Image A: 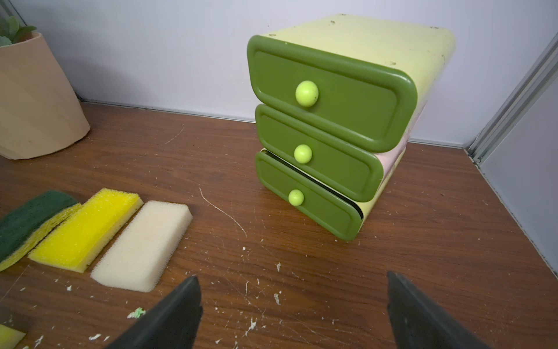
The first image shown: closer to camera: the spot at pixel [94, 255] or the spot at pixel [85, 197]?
the spot at pixel [94, 255]
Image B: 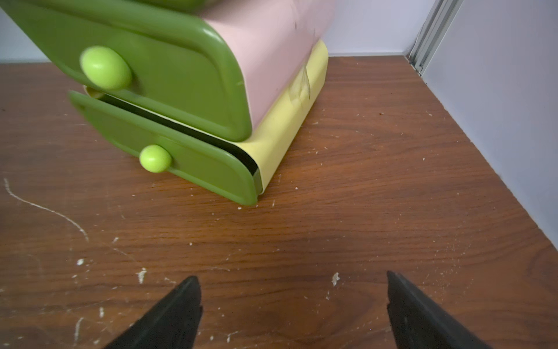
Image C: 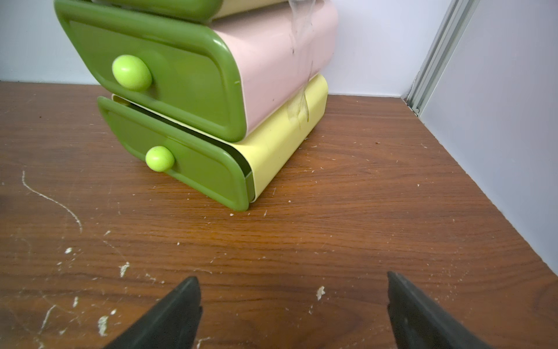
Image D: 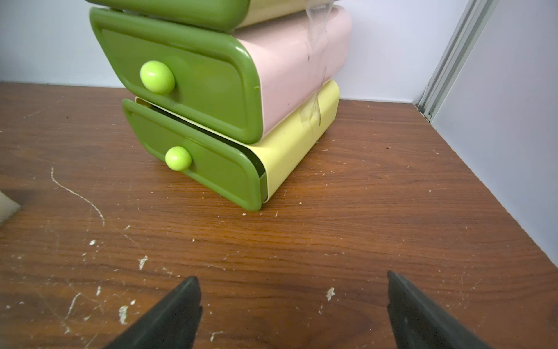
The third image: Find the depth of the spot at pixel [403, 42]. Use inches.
15.8 in
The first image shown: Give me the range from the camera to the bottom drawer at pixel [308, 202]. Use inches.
11.9 in
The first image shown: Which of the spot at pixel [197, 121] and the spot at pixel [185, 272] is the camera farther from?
the spot at pixel [197, 121]
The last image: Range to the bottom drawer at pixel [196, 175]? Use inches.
9.0 in
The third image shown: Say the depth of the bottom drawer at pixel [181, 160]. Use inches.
7.9 in
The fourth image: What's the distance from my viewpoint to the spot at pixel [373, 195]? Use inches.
9.9 in
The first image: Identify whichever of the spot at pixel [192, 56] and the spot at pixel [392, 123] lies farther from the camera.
the spot at pixel [192, 56]
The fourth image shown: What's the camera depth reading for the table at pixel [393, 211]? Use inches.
9.4 in
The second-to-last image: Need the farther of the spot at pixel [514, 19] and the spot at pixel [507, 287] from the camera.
the spot at pixel [514, 19]
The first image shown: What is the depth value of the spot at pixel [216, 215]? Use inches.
13.7 in
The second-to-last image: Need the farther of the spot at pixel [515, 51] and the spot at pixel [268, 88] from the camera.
the spot at pixel [515, 51]
